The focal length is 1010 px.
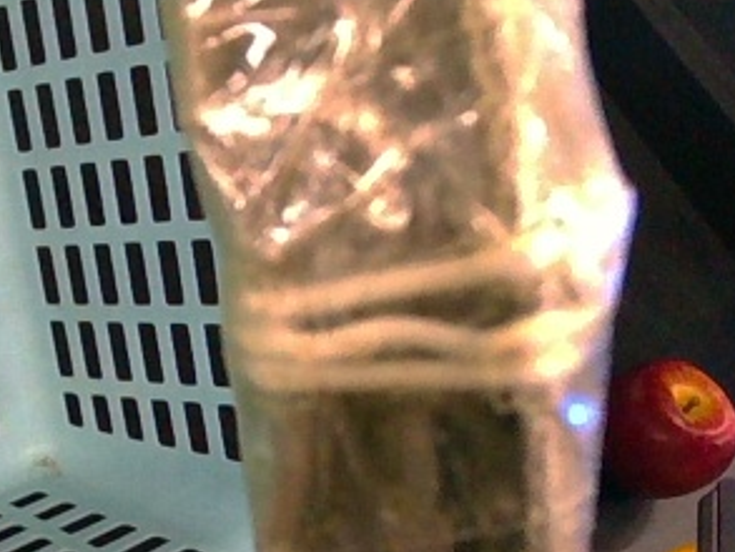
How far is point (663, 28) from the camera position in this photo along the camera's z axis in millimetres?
849

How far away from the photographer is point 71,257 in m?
0.328

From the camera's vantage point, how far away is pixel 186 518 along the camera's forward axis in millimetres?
317

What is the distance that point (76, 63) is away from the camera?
30.7cm

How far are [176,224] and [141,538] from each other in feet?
0.333

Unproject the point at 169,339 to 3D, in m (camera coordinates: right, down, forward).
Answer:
(-0.062, 0.020, 0.310)

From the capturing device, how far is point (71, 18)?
30.2 cm

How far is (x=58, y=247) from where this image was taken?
1.080 feet

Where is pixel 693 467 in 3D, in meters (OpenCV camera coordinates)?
(0.180, 0.107, 0.562)

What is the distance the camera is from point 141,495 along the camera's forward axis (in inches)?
13.01

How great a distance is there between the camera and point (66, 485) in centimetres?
34.8

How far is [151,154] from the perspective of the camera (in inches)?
11.79

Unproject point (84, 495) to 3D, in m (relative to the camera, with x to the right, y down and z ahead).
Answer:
(-0.099, 0.077, 0.340)

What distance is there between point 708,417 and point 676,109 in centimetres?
34.7
